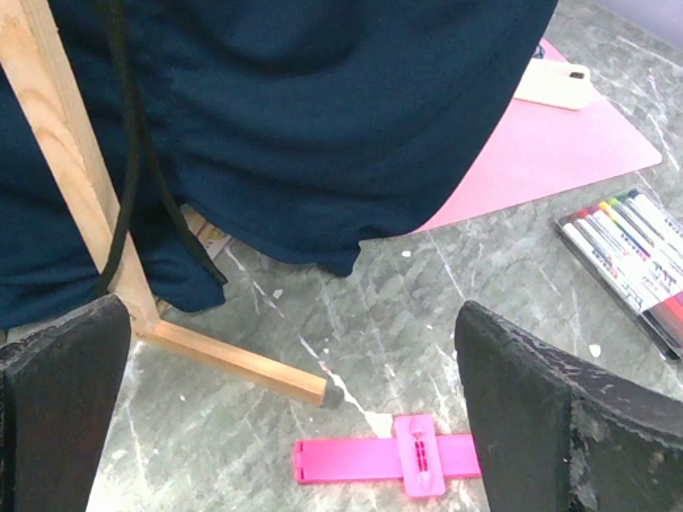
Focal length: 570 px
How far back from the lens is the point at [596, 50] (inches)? Around 26.6 inches.
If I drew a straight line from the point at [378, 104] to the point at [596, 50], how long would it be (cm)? Straight line: 47.8 centimetres.
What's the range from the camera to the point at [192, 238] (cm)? Approximately 36.7 centimetres.
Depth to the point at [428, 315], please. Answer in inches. 17.4 inches from the camera.
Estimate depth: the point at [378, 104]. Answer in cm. The depth is 32.1 centimetres.
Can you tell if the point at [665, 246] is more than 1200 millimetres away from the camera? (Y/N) N
